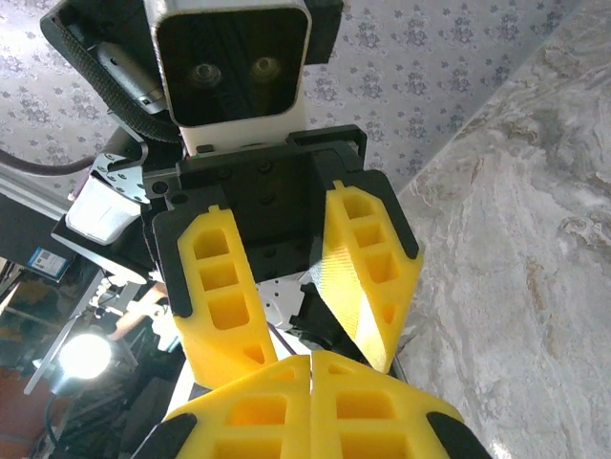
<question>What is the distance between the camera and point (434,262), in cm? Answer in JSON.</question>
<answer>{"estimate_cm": 56.6}</answer>
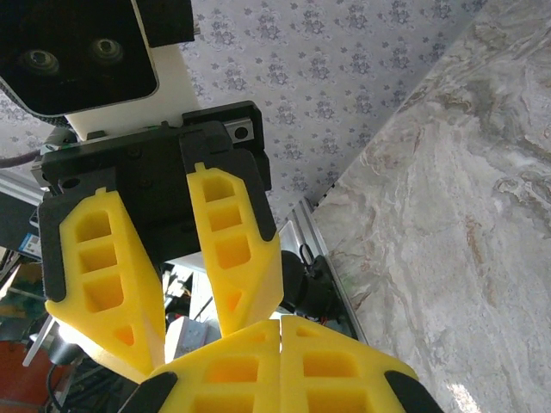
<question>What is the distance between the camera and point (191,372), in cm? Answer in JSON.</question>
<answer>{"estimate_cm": 6.4}</answer>
